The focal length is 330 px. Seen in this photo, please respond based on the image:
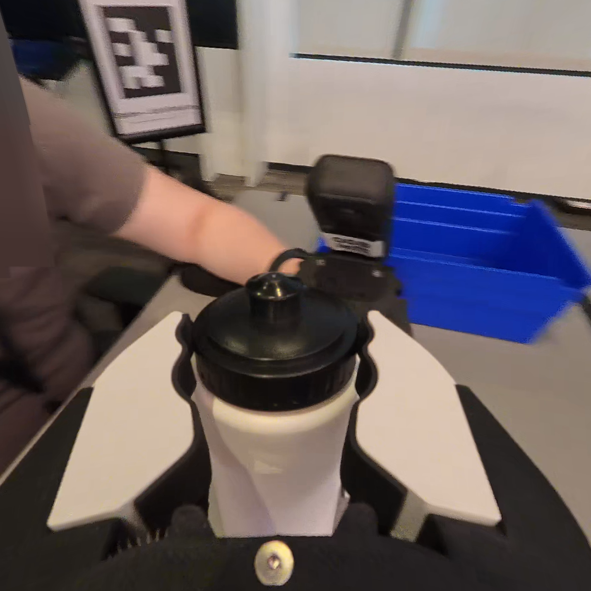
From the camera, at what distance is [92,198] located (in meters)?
0.381

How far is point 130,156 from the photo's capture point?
40.6 centimetres

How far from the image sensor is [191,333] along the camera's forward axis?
0.123 metres

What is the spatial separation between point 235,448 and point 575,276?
16.50 inches

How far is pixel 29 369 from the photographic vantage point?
14.11 inches

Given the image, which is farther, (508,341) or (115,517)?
(508,341)

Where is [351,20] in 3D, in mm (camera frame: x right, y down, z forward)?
(344, -1754, 2421)

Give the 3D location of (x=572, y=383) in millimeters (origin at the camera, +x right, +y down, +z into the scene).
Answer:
(305, 102, 380)

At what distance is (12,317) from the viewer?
345 mm

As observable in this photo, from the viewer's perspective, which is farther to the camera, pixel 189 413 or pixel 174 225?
pixel 174 225

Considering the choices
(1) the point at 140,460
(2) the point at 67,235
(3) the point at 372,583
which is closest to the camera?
(3) the point at 372,583

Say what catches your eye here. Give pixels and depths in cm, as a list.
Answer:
- black-and-white marker board [140,54]: 76.4 cm
- bottle [277,462]: 12.2 cm
- black lid [273,342]: 11.2 cm

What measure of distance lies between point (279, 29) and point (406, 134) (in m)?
1.125

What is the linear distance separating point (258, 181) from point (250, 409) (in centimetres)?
285.3

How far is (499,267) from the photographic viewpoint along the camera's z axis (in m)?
0.552

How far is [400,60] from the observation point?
2.486 metres

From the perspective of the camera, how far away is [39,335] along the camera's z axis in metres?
0.379

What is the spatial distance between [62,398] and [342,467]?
1.582 ft
